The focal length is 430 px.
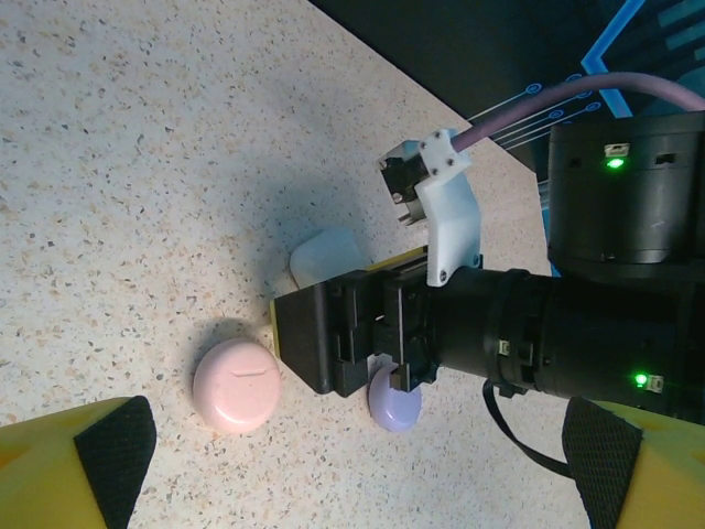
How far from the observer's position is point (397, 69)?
44.6 centimetres

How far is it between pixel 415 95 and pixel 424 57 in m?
0.038

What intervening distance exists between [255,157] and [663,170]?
0.739 feet

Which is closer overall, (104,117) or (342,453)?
(104,117)

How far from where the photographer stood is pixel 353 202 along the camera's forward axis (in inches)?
13.81

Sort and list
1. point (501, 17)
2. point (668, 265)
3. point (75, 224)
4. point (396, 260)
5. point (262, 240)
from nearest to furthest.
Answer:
point (668, 265) → point (75, 224) → point (396, 260) → point (262, 240) → point (501, 17)

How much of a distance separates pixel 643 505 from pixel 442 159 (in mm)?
160

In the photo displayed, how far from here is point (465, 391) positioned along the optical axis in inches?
16.47

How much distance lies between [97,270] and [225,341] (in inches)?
2.98

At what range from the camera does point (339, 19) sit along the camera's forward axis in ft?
1.264

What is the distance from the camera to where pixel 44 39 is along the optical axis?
0.675ft

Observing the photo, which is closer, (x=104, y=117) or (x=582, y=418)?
(x=582, y=418)

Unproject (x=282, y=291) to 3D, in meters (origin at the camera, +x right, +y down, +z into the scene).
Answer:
(-0.046, 0.018, 0.281)

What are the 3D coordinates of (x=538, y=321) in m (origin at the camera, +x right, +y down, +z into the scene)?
(0.083, 0.025, 0.190)

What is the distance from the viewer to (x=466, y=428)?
407 mm

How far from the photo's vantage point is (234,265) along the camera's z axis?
0.845 ft

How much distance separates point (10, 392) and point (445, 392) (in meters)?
0.322

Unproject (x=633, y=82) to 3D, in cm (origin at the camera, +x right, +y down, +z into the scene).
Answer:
(11.5, -7.4, 17.3)

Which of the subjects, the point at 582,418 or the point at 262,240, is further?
the point at 262,240

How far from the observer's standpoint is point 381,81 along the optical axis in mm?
420

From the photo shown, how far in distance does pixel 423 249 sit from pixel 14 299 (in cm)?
20.9

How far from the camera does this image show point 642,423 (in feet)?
0.235

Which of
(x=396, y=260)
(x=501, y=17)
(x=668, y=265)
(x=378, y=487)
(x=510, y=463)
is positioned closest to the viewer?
(x=668, y=265)
